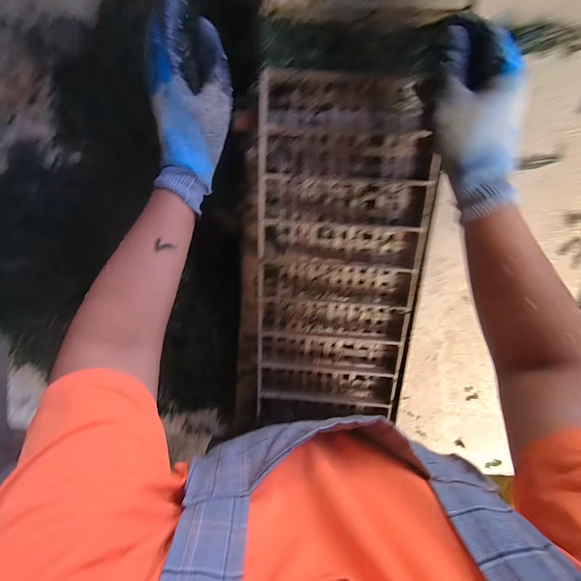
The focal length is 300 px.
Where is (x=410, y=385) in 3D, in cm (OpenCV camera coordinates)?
(19.8, 15.6, 48.4)

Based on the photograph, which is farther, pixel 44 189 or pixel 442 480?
pixel 44 189

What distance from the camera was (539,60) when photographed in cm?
34.3

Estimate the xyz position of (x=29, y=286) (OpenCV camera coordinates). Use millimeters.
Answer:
(-405, -7, 465)

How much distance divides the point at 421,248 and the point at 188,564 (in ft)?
1.343

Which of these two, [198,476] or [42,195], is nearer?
[198,476]

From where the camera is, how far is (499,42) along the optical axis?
0.246m

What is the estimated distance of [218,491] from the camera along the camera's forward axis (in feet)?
0.670

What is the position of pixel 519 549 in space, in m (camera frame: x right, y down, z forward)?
(0.128, 0.145, 0.164)

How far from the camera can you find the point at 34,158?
56.5cm

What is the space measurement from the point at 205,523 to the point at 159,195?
288 mm

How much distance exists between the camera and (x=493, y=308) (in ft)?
0.961

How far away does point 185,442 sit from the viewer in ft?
2.021

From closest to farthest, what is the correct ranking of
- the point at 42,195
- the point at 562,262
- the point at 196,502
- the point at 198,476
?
the point at 196,502 < the point at 198,476 < the point at 562,262 < the point at 42,195

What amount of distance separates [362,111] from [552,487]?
1.376 ft

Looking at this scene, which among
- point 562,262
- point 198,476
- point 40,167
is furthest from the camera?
point 40,167

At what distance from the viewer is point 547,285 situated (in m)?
0.267

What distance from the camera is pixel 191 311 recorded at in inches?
20.44

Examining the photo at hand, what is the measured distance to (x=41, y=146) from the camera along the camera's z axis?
1.846 feet

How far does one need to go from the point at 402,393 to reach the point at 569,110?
0.438 m

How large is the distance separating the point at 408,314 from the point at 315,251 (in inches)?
6.74

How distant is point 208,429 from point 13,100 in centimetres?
72.9

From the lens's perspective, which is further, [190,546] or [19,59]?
[19,59]
